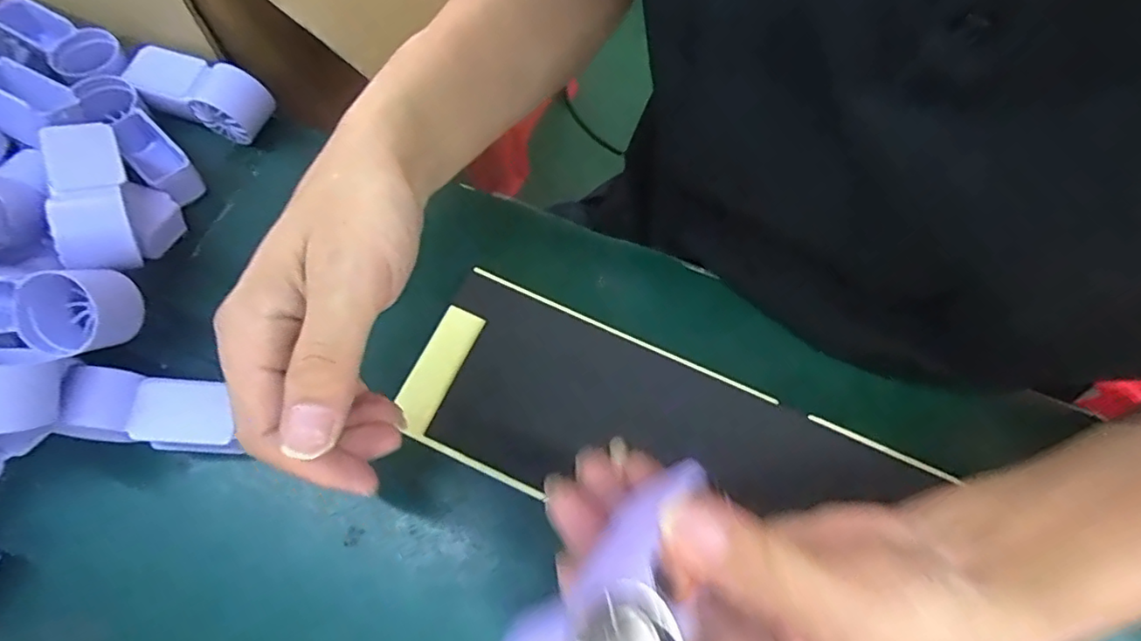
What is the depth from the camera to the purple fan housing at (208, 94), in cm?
37.8
